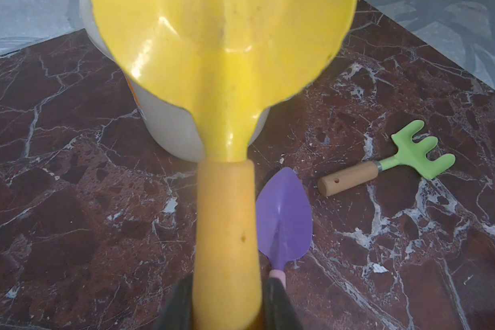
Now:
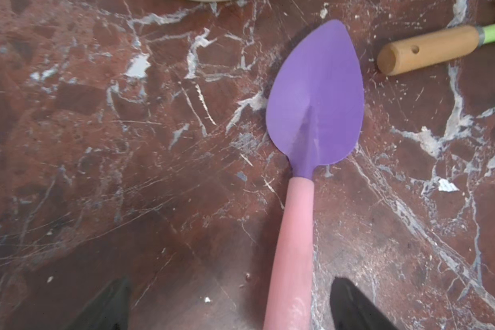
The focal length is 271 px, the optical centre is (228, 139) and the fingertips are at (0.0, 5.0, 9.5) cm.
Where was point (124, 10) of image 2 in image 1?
[162, 172]
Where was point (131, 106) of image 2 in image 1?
[167, 231]
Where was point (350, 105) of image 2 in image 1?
[302, 219]
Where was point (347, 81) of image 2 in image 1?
[298, 204]
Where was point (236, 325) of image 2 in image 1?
out of view
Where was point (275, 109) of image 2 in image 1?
[257, 224]
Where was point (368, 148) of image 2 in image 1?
[320, 246]
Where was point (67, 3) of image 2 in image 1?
[128, 171]
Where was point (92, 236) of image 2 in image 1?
[143, 323]
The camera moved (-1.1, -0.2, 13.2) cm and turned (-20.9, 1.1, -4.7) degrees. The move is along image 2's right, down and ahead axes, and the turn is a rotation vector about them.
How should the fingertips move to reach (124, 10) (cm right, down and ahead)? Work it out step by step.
Same point in image 1: (162, 172)
Lens distortion: small, but non-square pixels can throw off triangulation
Estimated depth ~ 20.9 cm
Right of the camera ~ -8.0 cm
Down from the camera ~ -9.4 cm
From the fingertips = (right, down, depth) - fingertips = (-8.0, -9.4, 20.9) - (0.0, 5.0, 9.5) = (-8.0, -14.4, 11.4) cm
Would the fingertips close on that exact spot? no
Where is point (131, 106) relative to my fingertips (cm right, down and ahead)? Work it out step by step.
Same point in image 1: (167, 231)
Lens distortion: small
With the camera's turn undone = (167, 231) rotated by (20.9, -1.1, 4.7) degrees = (162, 124)
Disparity in x = 162 - 131 = 31 px
Pixels from centre = 162 - 228 = -66 px
Depth = (focal length * move right - pixels from centre * move ahead) / disparity = (271 * (-1.1) - (-66) * 13.2) / 31 = (-298.1 - (-871.2)) / 31 = 573.1 / 31 = 18.5 cm
Right of the camera ~ -6.6 cm
Down from the camera ~ -2.1 cm
From the fingertips = (right, down, depth) - fingertips = (-6.6, -2.1, 18.5) - (0.0, 5.0, 9.5) = (-6.6, -7.1, 9.0) cm
Would the fingertips close on that exact spot? no
